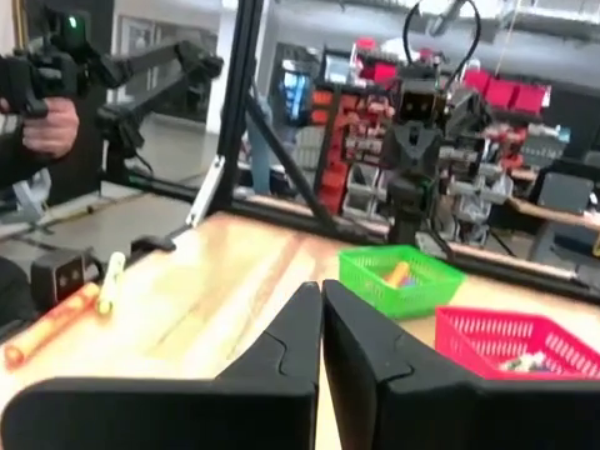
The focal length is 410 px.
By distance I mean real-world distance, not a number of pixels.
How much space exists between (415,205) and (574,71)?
12.919ft

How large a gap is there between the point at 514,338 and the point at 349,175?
2.114 meters

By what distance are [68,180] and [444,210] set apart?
2.371 metres

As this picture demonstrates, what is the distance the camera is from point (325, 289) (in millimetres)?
96

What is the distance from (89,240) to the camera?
2.380 meters

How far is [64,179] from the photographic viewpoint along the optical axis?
8.505 feet

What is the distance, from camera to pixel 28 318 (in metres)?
0.365

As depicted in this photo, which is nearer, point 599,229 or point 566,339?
point 566,339

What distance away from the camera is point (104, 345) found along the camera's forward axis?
0.354m

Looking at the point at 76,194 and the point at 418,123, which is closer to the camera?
the point at 418,123

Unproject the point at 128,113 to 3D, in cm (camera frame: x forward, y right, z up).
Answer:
(77.3, -33.7, 21.9)

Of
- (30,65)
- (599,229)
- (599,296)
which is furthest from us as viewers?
(599,229)

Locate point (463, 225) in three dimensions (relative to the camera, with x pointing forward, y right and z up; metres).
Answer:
(2.184, 0.854, -0.003)

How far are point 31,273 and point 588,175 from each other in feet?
7.995

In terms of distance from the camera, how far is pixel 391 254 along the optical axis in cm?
61.2

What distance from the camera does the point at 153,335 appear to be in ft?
1.260

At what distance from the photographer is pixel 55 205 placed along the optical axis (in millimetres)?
2578

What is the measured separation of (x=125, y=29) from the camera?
13.968 feet

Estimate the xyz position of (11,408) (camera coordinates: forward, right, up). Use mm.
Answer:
(34, -26, -16)

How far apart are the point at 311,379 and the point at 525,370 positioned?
474 millimetres

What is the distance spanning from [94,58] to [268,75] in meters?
4.414

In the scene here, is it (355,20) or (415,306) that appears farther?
(355,20)

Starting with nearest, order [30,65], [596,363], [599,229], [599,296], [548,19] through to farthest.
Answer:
[596,363] < [30,65] < [599,296] < [599,229] < [548,19]
